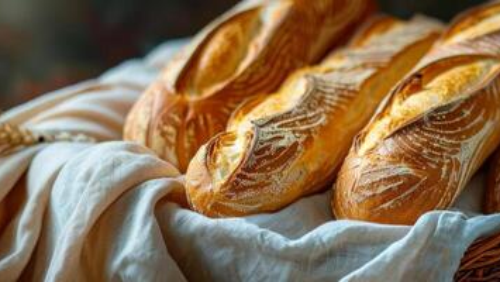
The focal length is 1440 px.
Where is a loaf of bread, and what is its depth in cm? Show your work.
Pixel: (304, 124)
Opposite edges: (195, 209), (434, 20)
Apparent span = √((434 - 195)² + (209 - 20)²) = 305 px
Physical span ≈ 22.7 cm
Distance from the camera = focal length · physical span / apparent span = 1440 · 22.7 / 305 = 107.2 cm
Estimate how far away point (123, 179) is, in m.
1.022
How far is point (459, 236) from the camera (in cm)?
97.2
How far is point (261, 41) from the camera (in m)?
1.189
